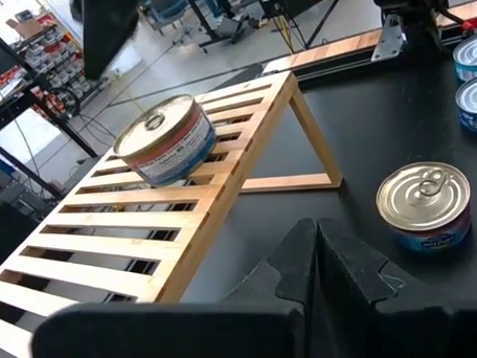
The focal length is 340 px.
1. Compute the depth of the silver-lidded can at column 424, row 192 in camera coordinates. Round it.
The depth is 0.33m.
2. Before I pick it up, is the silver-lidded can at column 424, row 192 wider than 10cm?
no
